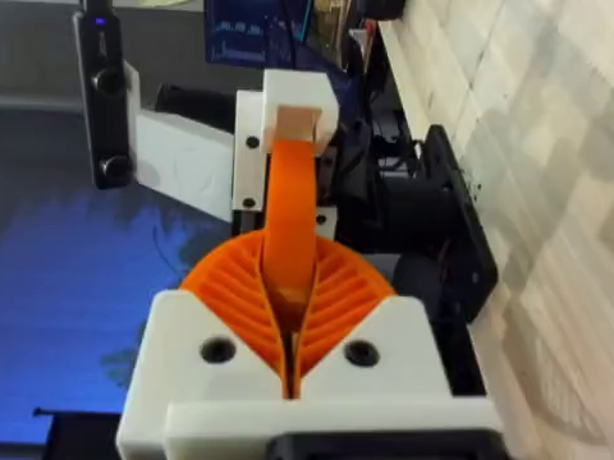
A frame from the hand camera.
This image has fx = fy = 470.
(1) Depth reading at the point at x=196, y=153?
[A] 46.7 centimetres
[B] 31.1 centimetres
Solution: [B] 31.1 centimetres
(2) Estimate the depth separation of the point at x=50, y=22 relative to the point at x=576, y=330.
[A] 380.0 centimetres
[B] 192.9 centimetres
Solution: [B] 192.9 centimetres
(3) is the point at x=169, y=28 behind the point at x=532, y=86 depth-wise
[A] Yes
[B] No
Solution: [A] Yes
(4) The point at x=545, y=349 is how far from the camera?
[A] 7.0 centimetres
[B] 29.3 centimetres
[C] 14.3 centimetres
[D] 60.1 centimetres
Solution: [B] 29.3 centimetres
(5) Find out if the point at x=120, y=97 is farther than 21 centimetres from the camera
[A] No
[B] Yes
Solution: [B] Yes
